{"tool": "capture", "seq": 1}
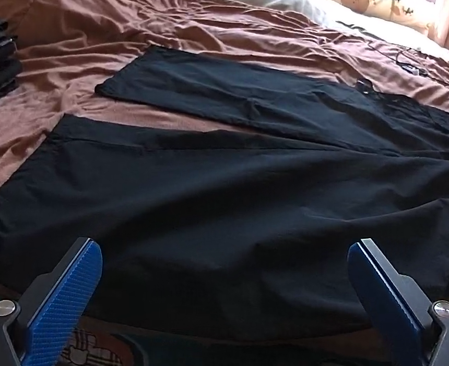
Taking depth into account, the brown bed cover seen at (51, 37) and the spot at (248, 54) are 0.41m apart.
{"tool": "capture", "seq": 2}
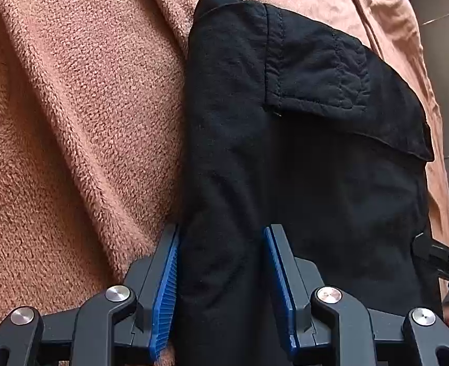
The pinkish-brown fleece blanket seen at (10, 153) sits 0.08m from the camera.
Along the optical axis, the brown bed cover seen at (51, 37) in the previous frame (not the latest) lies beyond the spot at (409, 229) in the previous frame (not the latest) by 0.24m.
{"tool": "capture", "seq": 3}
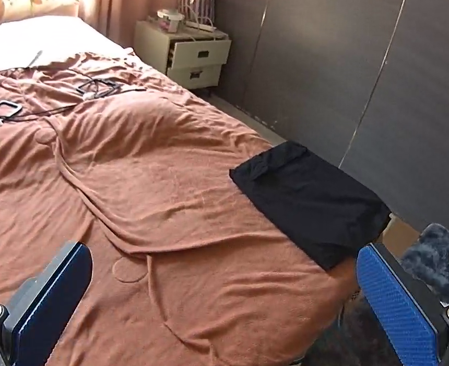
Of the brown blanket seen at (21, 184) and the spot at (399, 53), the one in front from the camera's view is the brown blanket seen at (21, 184).
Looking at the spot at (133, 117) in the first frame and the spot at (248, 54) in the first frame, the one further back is the spot at (248, 54) in the first frame.
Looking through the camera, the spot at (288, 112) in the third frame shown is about 1.63m away.
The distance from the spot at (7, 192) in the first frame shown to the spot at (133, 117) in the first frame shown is 0.20m.
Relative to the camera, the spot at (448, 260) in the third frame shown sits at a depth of 1.17m.
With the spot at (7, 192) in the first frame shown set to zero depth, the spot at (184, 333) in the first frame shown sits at -0.04m.
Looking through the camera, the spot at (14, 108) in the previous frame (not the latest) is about 0.08m away.
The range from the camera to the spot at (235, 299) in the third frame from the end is 0.22m.
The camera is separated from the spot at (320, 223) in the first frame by 0.28m.
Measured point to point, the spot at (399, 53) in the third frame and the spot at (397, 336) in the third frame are 1.38m apart.
